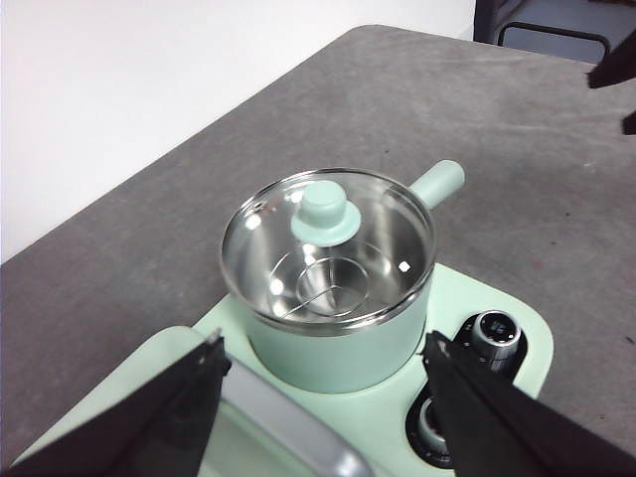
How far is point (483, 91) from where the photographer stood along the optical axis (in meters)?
0.721

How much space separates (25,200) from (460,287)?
1.692ft

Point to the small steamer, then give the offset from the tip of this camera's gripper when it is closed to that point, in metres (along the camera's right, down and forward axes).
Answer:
(338,342), offset (0.007, 0.036, 0.165)

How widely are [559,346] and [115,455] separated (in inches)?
16.64

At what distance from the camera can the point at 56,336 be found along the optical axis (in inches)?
18.48

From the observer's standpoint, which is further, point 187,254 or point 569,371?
point 187,254

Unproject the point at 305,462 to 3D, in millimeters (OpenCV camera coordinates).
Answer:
(-11, 121, 246)

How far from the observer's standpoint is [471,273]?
0.477 metres

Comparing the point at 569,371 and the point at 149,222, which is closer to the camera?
the point at 569,371

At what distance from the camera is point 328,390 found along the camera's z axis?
0.336 meters

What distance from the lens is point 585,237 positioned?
1.625 feet

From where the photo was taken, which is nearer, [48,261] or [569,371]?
[569,371]

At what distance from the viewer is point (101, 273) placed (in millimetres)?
525

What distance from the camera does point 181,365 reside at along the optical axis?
0.102 metres

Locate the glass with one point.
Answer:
(327, 248)

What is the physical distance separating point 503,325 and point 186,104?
55.8cm

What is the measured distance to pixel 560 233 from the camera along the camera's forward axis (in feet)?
1.651

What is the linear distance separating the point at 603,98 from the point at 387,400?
0.600m

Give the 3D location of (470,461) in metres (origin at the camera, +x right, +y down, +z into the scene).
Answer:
(0.030, 0.046, 0.093)
